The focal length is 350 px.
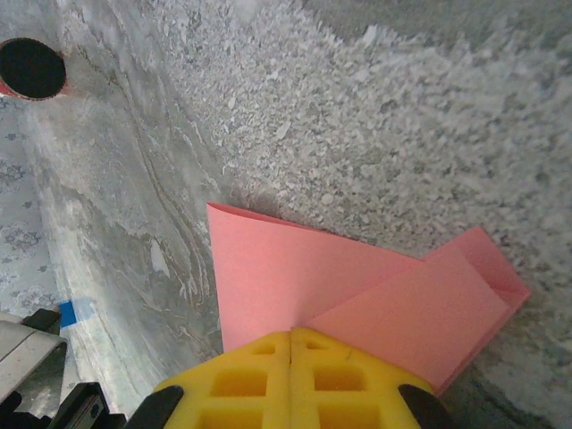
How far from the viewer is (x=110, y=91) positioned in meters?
0.18

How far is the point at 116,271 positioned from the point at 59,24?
169 mm

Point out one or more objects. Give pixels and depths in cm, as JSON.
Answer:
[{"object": "paper", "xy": [357, 287], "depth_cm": 7.6}]

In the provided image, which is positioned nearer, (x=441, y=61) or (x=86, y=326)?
(x=441, y=61)

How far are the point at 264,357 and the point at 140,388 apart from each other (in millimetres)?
238

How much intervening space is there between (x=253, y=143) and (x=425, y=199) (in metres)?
0.05

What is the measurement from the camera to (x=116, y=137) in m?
0.18

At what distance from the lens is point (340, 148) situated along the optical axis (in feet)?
0.24

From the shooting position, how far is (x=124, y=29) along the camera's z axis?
14.6 centimetres

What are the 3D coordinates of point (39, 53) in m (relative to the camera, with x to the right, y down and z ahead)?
(-0.163, -0.107, 0.227)

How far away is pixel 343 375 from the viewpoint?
7.1 cm

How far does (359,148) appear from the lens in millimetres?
69

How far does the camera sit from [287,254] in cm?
9.2

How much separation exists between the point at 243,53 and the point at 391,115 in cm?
4.8

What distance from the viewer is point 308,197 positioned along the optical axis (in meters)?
0.08

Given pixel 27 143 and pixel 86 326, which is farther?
pixel 27 143

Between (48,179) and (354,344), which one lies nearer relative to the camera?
(354,344)

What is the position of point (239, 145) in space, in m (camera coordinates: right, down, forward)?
(-0.014, -0.020, 0.100)
